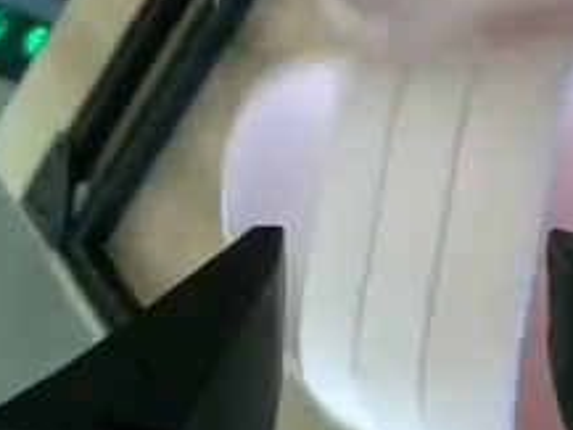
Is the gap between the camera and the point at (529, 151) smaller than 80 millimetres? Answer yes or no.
No.
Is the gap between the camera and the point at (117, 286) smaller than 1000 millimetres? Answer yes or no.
Yes.
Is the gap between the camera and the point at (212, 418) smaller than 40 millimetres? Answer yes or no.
No.
